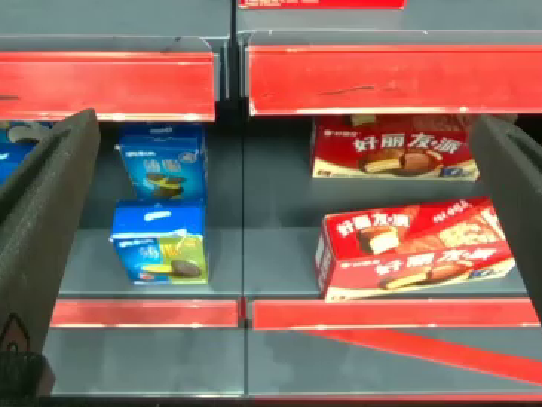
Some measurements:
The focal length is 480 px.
Operator: Would you say the dark blue cracker box at column 158, row 232 is wider than 50 mm? True or false?
Robot: True
Operator: How far does the glossy red strip at column 455, row 355 lie from the point of view of this shot in mm?
Robot: It's roughly 850 mm from the lens.
Operator: Say how far the glossy red strip at column 455, row 355 is from the dark blue cracker box at column 158, row 232. (Unit: mm)
Robot: Around 661 mm.
